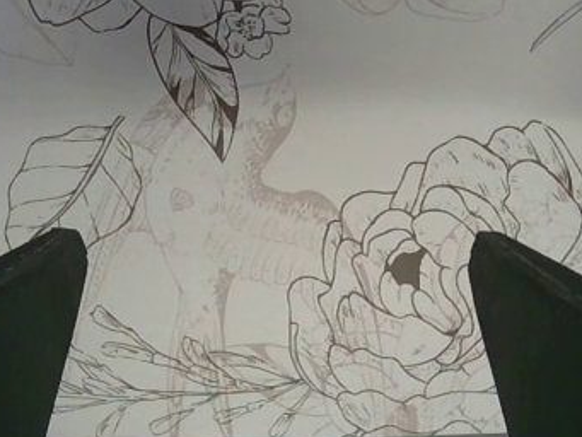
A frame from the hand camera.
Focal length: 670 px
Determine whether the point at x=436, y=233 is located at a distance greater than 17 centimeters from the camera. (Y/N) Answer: Y
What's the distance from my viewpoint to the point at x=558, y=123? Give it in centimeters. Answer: Roughly 24.4 centimeters.
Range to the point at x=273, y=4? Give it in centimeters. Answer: 21.3 centimeters, roughly.
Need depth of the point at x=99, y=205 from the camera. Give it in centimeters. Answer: The depth is 22.4 centimeters.
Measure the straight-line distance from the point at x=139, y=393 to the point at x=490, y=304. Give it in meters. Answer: ~0.154 meters
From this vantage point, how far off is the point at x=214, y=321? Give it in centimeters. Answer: 24.5 centimeters or so.
